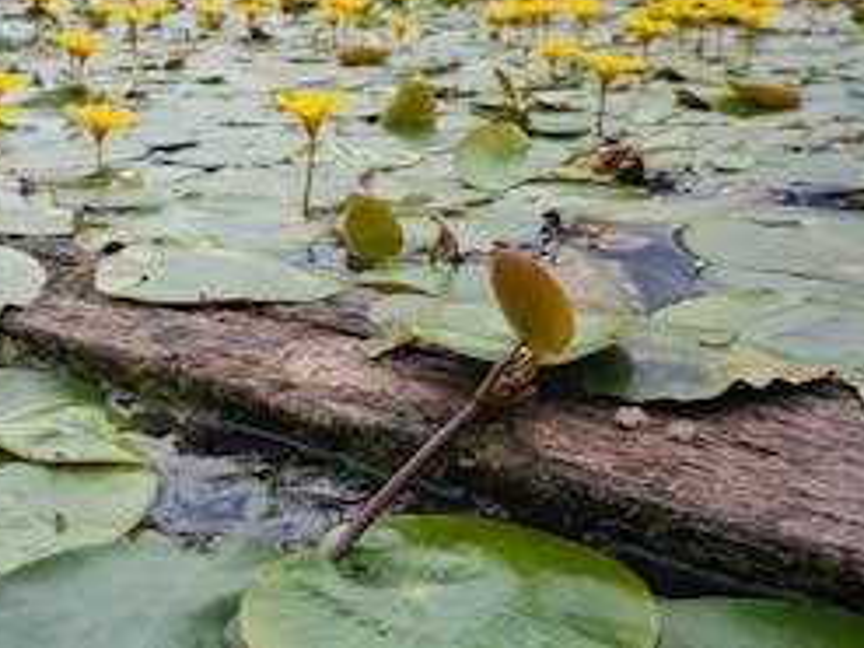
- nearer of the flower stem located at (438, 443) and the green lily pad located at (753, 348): flower stem
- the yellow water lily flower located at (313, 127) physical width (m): 0.026
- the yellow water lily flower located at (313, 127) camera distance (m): 0.537
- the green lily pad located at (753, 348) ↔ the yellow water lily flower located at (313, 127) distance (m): 0.199
